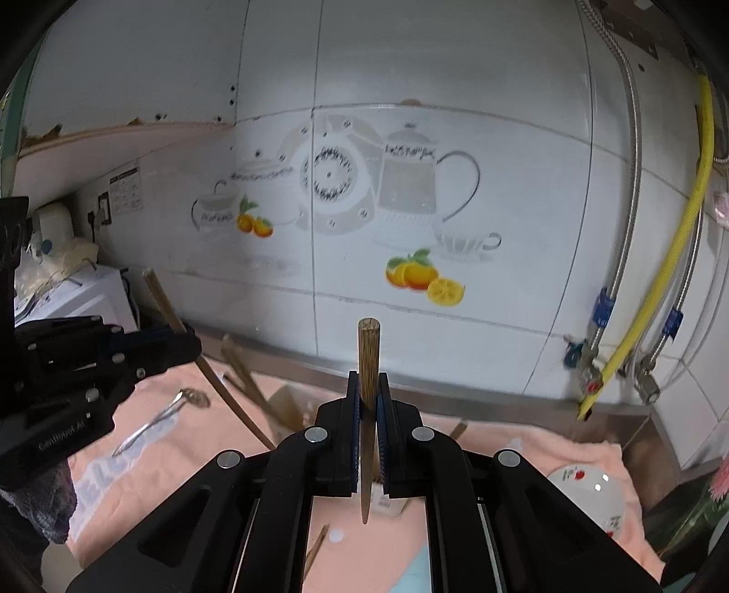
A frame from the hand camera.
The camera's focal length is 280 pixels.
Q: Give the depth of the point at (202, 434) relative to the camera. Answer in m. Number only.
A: 0.394
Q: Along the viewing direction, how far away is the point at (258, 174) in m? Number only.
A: 0.327
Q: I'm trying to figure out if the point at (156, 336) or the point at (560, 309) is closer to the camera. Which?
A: point at (156, 336)
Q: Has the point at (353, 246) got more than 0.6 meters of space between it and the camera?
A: no
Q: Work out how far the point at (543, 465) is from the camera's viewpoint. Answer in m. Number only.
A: 0.341
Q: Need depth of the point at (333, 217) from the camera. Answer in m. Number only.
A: 0.330
